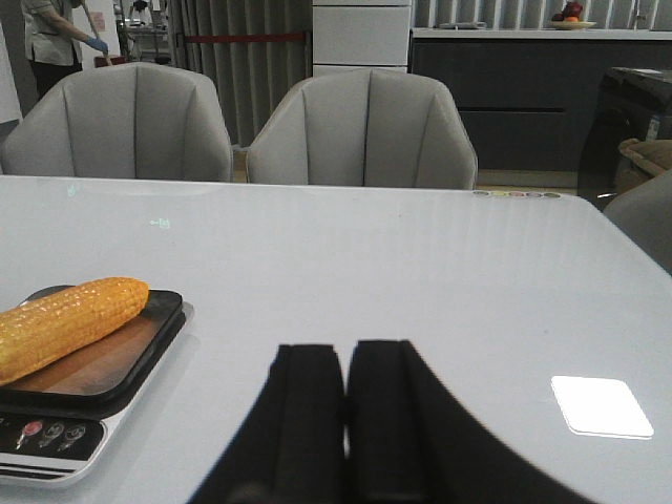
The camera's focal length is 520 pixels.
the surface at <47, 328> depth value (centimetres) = 35.8
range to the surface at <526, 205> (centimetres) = 80.1
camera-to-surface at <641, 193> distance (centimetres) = 73.8
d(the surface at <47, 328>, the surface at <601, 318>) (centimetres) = 47.5
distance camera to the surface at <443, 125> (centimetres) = 106.0
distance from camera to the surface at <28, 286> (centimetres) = 55.8
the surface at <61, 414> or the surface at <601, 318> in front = surface at <61, 414>
